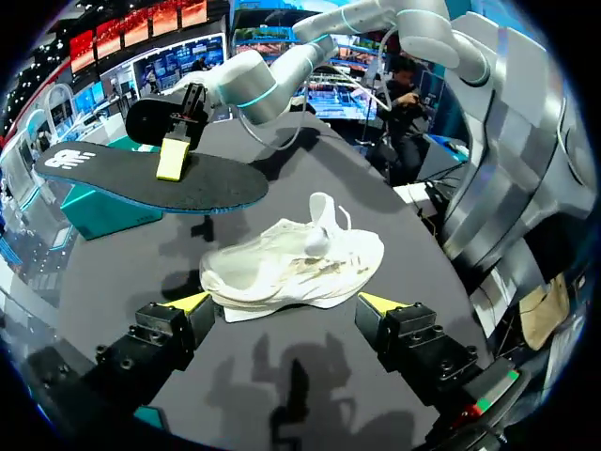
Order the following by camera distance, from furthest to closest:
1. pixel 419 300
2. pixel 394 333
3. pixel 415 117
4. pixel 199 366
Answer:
pixel 415 117 > pixel 419 300 > pixel 199 366 > pixel 394 333

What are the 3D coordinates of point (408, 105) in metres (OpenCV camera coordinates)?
(0.892, -0.932, 1.154)

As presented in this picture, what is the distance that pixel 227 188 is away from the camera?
0.168 meters

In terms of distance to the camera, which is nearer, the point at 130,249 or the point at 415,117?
the point at 130,249

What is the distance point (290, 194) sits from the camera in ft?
1.520

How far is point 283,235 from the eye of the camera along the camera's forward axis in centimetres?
25.2

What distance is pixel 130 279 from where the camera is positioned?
0.287 metres

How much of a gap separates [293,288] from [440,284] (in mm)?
308

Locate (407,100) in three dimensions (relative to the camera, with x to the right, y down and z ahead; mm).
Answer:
(844, -939, 1096)

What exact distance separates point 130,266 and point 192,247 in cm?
15.9

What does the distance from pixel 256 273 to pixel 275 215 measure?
201 mm

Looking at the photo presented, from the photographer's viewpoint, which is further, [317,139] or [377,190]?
[317,139]

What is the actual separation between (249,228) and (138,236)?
0.276 meters

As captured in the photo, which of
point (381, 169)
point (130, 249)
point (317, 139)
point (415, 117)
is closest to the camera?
point (130, 249)

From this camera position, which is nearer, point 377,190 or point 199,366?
point 199,366

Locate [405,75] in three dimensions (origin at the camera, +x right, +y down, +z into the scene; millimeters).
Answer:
(874, -1182, 1050)

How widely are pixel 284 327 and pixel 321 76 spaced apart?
106.47 inches

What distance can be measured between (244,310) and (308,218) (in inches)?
9.04

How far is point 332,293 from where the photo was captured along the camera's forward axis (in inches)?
10.57

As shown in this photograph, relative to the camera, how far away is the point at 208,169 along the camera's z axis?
0.176 metres

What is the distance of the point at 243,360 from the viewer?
229mm

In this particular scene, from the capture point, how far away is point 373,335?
0.276 ft

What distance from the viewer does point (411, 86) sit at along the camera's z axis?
111.1cm
